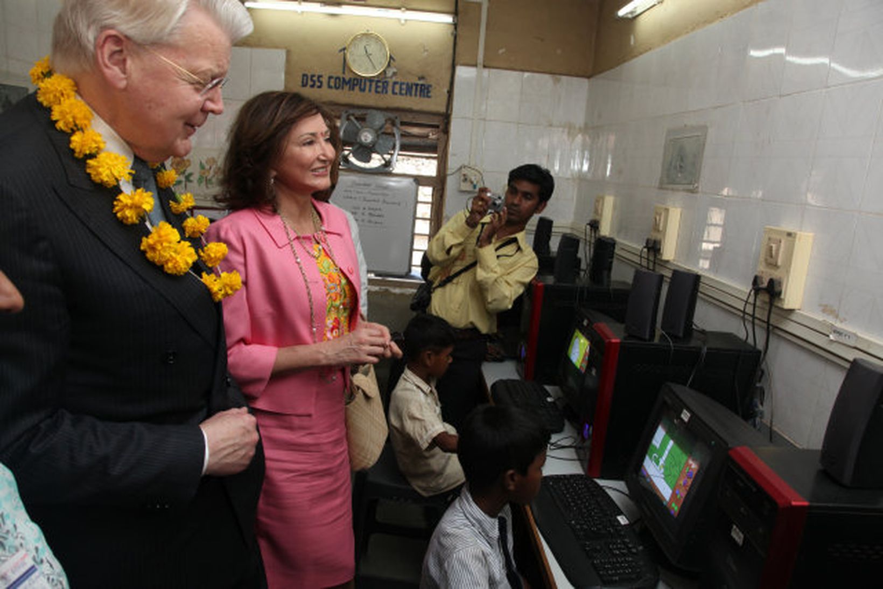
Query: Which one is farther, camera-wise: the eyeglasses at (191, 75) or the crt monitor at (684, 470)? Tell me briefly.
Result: The crt monitor, by depth.
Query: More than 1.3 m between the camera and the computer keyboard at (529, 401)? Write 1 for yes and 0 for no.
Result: 1
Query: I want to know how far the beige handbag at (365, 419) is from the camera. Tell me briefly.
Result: Close to 1.89 m.
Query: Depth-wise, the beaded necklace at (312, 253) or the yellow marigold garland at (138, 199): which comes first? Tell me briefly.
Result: Should be the yellow marigold garland.
